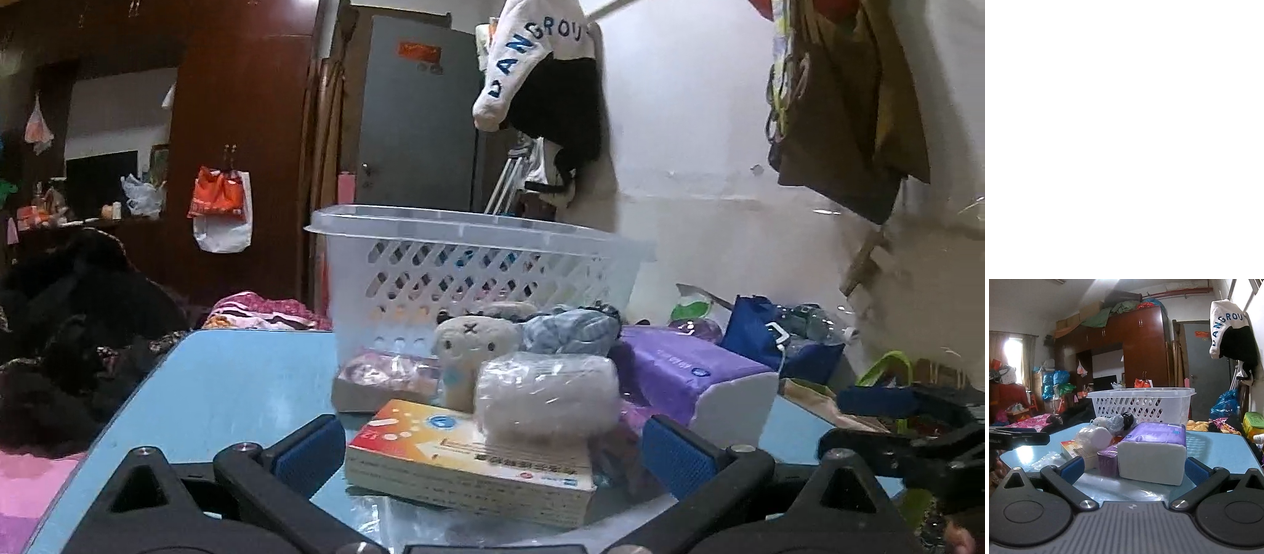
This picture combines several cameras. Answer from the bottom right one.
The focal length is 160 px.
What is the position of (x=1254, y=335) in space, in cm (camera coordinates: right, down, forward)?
(112.4, -75.0, 92.4)

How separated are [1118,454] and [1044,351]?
4349 millimetres

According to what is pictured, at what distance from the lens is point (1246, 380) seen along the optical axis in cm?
113.4

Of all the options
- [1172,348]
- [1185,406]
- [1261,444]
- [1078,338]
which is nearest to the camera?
[1185,406]

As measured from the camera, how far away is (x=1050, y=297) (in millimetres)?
2529

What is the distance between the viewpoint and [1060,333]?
10.775 ft

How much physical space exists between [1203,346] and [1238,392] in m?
1.307

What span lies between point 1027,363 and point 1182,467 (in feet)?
13.432

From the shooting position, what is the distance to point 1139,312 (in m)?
2.399

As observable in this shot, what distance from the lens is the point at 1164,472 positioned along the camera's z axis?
0.685 ft

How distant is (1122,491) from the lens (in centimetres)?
19.7

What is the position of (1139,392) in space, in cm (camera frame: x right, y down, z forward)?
(2.9, -5.3, 34.2)

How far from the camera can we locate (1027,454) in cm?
34.7

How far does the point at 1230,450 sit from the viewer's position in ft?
0.970

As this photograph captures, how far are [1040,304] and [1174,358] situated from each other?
341.3 centimetres

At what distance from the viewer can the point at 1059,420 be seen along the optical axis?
1.426m

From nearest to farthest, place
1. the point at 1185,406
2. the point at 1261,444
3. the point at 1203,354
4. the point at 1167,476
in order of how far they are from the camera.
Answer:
the point at 1167,476 < the point at 1185,406 < the point at 1261,444 < the point at 1203,354

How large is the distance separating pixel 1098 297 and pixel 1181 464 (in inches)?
157.54

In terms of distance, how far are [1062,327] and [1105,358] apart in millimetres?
1467

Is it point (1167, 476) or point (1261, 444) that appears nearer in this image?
point (1167, 476)

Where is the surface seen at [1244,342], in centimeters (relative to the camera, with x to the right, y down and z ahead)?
(100.9, -66.0, 96.7)

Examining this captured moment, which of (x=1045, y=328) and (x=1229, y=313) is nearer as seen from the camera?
(x=1229, y=313)
